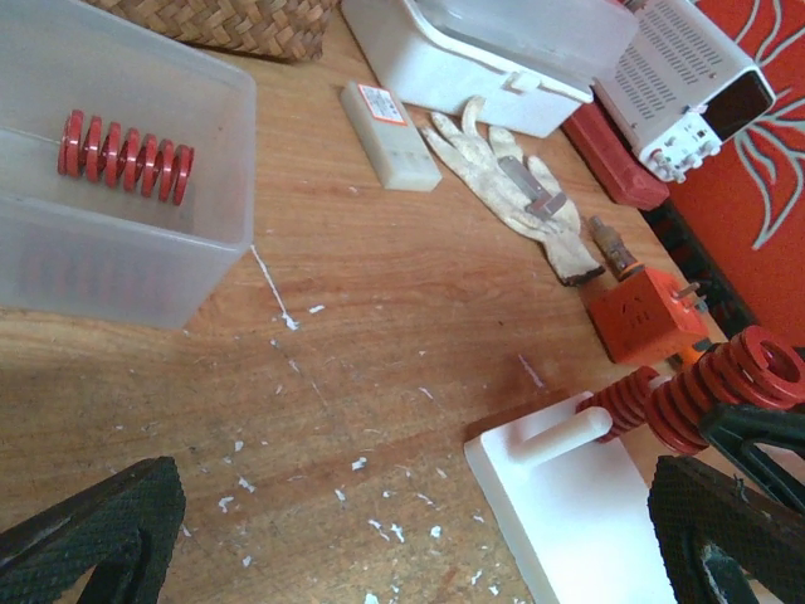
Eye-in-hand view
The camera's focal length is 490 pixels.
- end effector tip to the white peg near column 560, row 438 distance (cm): 16.6
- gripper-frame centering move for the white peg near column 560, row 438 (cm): right 7.2 and down 9.1
